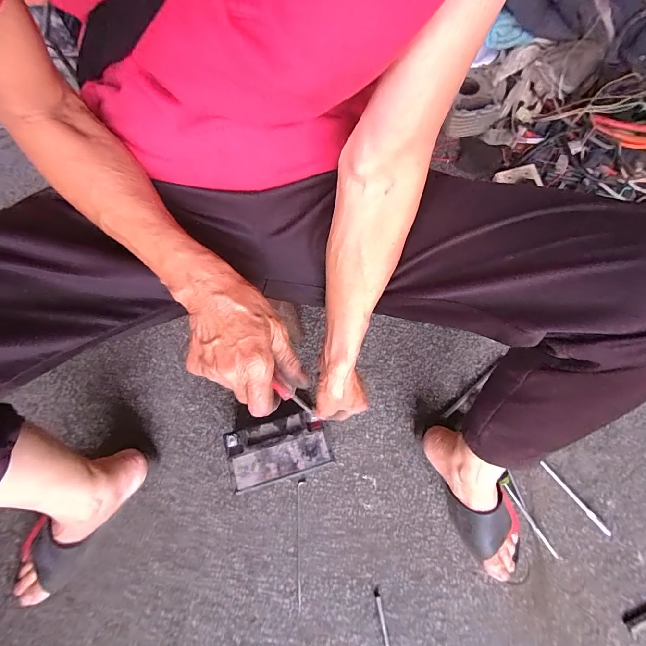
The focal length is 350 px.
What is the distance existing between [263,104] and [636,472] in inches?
30.80

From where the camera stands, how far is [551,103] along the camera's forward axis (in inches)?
30.49

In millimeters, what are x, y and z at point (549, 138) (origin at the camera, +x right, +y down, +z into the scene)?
(503, -410, 775)

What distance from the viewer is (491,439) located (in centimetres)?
39.6

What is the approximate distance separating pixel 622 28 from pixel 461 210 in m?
0.903

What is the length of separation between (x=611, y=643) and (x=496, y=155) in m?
0.897

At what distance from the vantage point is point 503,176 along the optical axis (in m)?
0.774

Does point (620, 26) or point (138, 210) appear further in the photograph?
point (620, 26)

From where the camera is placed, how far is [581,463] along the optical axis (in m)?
0.585

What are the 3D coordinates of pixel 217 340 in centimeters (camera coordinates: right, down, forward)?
(-8.7, 1.5, 28.8)

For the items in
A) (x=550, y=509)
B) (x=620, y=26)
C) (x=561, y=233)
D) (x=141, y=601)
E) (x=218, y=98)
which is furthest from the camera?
(x=620, y=26)

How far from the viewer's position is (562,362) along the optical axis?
0.880 feet

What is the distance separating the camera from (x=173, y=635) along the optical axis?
485 millimetres

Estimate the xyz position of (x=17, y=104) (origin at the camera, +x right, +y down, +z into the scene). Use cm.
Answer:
(-21.6, -15.4, 24.6)

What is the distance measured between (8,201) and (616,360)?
3.411ft

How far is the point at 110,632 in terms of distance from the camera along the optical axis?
48.4 cm

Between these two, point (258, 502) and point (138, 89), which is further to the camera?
point (258, 502)

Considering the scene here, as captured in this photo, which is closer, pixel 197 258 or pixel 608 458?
pixel 197 258

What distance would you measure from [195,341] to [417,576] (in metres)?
0.499

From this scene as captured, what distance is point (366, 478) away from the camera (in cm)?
56.7

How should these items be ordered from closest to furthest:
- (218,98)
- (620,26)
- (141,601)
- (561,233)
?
(561,233), (218,98), (141,601), (620,26)

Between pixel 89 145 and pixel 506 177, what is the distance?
79.1 cm

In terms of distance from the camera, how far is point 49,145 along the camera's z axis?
0.276 m
